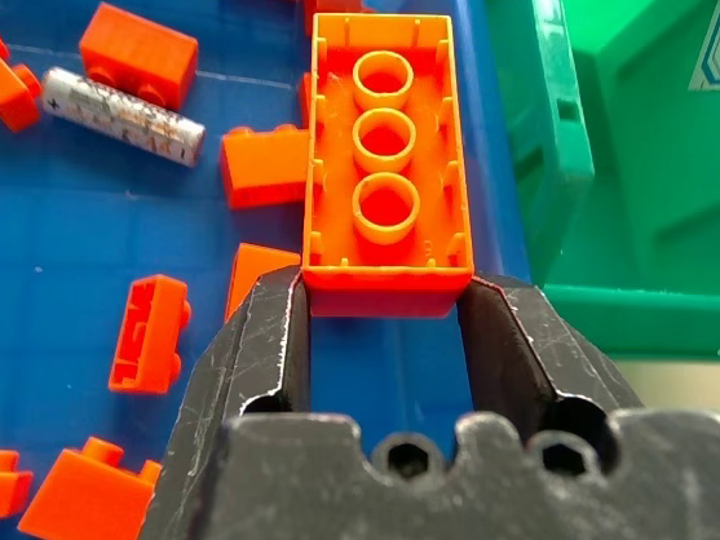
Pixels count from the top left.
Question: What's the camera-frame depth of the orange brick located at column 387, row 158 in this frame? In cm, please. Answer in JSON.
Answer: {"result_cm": 9.2}

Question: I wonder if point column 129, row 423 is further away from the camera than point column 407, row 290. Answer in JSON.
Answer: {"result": true}

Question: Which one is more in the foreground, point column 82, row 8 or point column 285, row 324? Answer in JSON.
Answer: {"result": "point column 285, row 324"}

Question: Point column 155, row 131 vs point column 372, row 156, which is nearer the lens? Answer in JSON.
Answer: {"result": "point column 372, row 156"}

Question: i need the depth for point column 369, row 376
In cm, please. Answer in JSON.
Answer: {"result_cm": 17.0}

